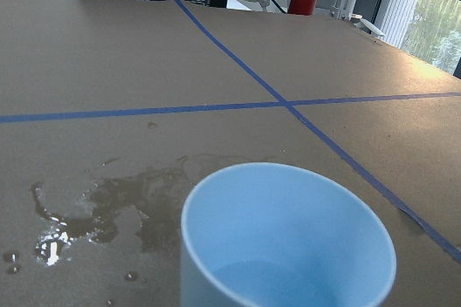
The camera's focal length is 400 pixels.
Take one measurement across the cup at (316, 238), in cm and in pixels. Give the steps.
Actual size ≈ 7.3 cm
Opposite edges: (182, 238), (389, 238)
Apparent size = 389 - 182 = 207 px
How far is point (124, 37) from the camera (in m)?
0.531
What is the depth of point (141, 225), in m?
0.243
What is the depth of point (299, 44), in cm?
68.3
